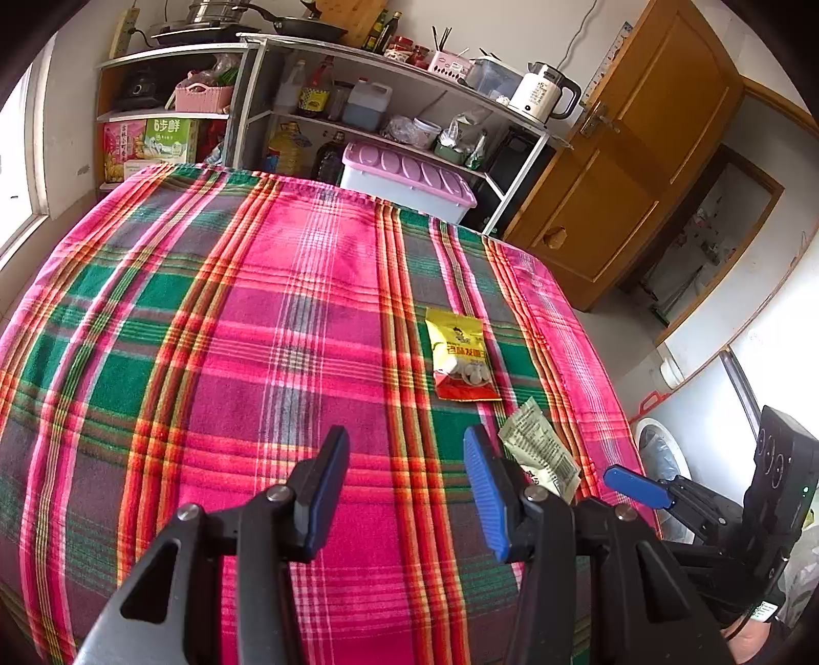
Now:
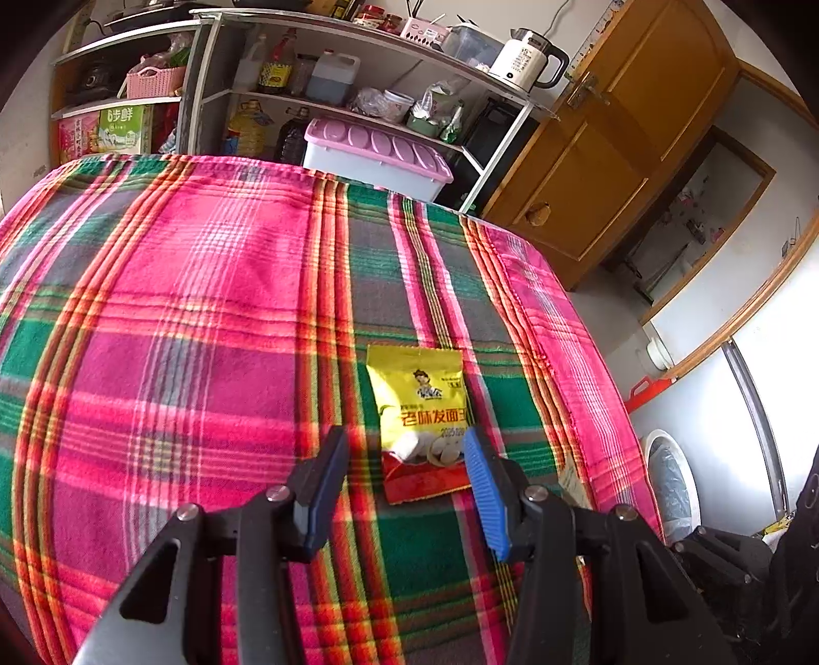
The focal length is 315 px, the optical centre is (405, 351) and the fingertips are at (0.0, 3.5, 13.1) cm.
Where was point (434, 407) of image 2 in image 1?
[466, 346]
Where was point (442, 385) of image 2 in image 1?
[470, 337]
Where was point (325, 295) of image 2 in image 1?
[394, 282]
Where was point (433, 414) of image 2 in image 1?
[465, 350]
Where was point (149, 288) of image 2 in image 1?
[273, 264]
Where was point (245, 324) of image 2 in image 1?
[346, 293]
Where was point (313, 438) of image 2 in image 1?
[393, 360]
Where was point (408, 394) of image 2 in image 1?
[450, 337]
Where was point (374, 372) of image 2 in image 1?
[430, 323]
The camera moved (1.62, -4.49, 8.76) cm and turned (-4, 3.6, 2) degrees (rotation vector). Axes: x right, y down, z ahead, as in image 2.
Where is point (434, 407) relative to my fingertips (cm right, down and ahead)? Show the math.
In image 1: (466, 346)
Lens distortion: small
Corrected for the turn = (466, 346) rotated by (4, -3.6, -2) degrees = (445, 322)
Parallax in y = 322 - 407 = -85 px
Pixels from centre = 322 - 351 = -29 px
Depth = (focal length * move down - pixels from centre * move ahead) / parallax = (315 * (-4.49) - (-29) * 8.76) / (-85) = (-1414.35 - (-254.04)) / (-85) = -1160.31 / (-85) = 13.7 cm
Right of the camera = (x - centre x) * depth / focal length = (434 - 405) * 13.7 / 315 = 1.3 cm
Down from the camera = (y - centre y) * depth / focal length = (407 - 351) * 13.7 / 315 = 2.4 cm
From the fingertips = (right, down, depth) - fingertips = (1.3, 2.4, 13.7) - (0.0, 3.5, 13.1) = (1.3, -1.1, 0.6) cm
Between the fingers? maybe
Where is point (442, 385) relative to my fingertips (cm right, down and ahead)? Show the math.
In image 1: (470, 337)
Lens distortion: small
Corrected for the turn = (470, 337) rotated by (4, -3.6, -2) degrees = (449, 313)
Parallax in y = 313 - 385 = -72 px
Pixels from centre = 313 - 351 = -38 px
Depth = (focal length * move down - pixels from centre * move ahead) / parallax = (315 * (-4.49) - (-38) * 8.76) / (-72) = (-1414.35 - (-332.88)) / (-72) = -1081.47 / (-72) = 15.0 cm
Right of the camera = (x - centre x) * depth / focal length = (442 - 405) * 15.0 / 315 = 1.8 cm
Down from the camera = (y - centre y) * depth / focal length = (385 - 351) * 15.0 / 315 = 1.6 cm
From the fingertips = (right, down, depth) - fingertips = (1.8, 1.6, 15.0) - (0.0, 3.5, 13.1) = (1.8, -1.9, 1.9) cm
Between the fingers? no
